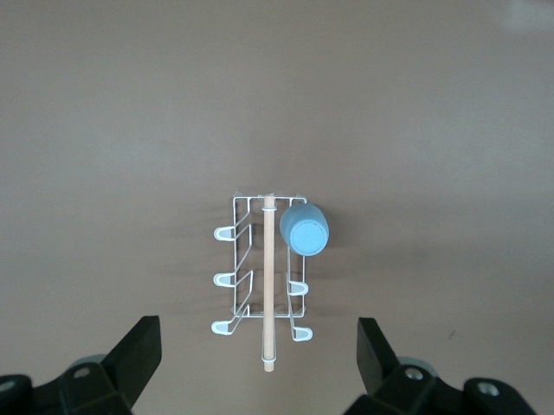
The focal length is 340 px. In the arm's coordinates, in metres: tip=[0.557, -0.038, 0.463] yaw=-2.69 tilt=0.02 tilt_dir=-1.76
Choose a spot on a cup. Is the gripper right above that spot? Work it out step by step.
Cup: pixel (305, 228)
Going straight down, the gripper lands at: (269, 241)
Error right in the picture ≈ 0.049 m
Error up in the picture ≈ 0.016 m
Picture right, in the arm's axes = (cos(yaw), sin(yaw)) = (cos(-2.69), sin(-2.69)) = (-0.900, -0.436)
Picture up, in the arm's axes = (-sin(yaw), cos(yaw)) = (0.436, -0.900)
Move = error right × picture right + error up × picture up = 0.049 × (-0.900, -0.436) + 0.016 × (0.436, -0.900) = (-0.037, -0.036) m
Target = tip + move = (0.557, -0.038) + (-0.037, -0.036) = (0.520, -0.074) m
Distance to move = √((-0.037)² + (-0.036)²) = 0.052 m
Lined up (within 0.02 m)? 0.052 ≥ 0.02, so no
